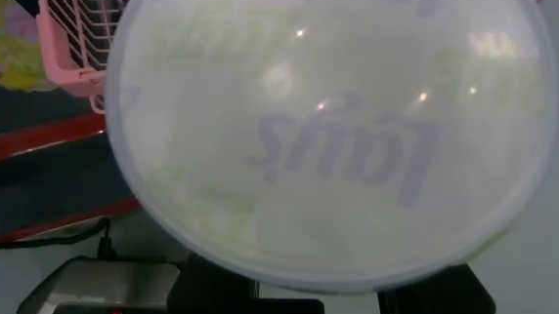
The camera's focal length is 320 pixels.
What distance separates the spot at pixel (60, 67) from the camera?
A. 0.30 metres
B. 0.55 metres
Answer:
A. 0.30 metres
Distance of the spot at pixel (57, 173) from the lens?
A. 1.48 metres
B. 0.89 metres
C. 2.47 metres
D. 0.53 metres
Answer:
B. 0.89 metres
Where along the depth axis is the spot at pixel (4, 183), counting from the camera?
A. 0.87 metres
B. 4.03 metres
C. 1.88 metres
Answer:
A. 0.87 metres
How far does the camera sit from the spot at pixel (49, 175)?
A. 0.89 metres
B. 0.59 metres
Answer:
A. 0.89 metres
